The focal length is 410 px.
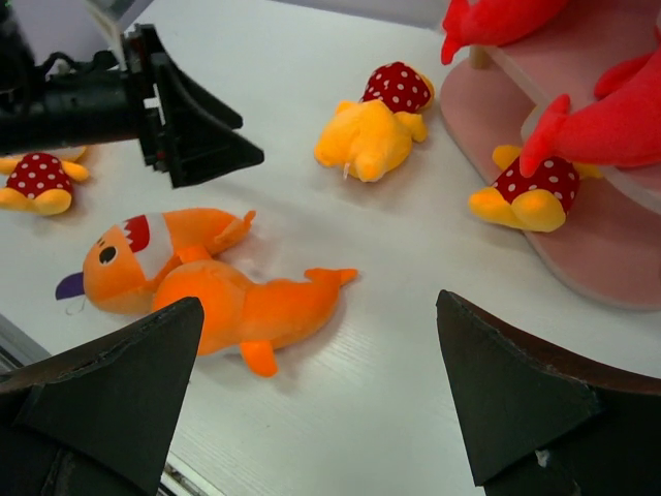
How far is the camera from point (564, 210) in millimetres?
382

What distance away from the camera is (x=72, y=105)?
30.5 cm

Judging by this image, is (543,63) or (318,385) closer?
(543,63)

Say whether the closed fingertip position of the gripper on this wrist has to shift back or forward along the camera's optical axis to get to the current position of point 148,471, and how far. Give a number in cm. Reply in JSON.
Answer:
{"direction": "back", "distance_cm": 4.4}

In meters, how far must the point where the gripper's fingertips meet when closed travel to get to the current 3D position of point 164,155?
0.23

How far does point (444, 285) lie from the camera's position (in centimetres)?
46.4

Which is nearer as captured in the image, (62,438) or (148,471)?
(62,438)

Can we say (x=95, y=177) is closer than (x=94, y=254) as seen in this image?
No

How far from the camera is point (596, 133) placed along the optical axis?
26.1cm

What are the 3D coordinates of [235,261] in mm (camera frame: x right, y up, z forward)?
(-126, -14, 533)

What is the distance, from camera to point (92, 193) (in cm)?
64.0

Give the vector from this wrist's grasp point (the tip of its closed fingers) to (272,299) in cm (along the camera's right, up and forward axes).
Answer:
(-5.8, -3.1, 28.0)

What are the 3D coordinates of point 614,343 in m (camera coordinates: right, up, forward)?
(0.281, -0.092, 0.402)

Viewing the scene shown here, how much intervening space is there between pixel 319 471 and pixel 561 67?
16.68 inches

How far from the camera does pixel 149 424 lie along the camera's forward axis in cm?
10.6

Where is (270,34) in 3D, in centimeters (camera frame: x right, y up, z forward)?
(-11.1, 38.5, 72.1)

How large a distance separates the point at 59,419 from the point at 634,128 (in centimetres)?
30.9

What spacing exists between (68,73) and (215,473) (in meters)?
0.40

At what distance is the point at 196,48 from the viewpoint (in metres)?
0.75

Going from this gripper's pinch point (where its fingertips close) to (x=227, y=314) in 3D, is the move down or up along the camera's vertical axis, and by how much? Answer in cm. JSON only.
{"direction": "down", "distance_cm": 4.5}

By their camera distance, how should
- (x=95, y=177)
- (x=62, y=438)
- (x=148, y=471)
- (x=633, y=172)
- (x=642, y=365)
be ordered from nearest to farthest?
(x=62, y=438), (x=148, y=471), (x=633, y=172), (x=642, y=365), (x=95, y=177)

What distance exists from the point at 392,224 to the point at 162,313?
412 mm

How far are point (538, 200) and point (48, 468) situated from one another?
0.40 meters

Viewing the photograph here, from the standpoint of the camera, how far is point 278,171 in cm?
58.3

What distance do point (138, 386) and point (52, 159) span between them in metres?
0.66

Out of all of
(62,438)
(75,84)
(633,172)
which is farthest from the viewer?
(75,84)

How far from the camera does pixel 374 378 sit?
0.44 metres
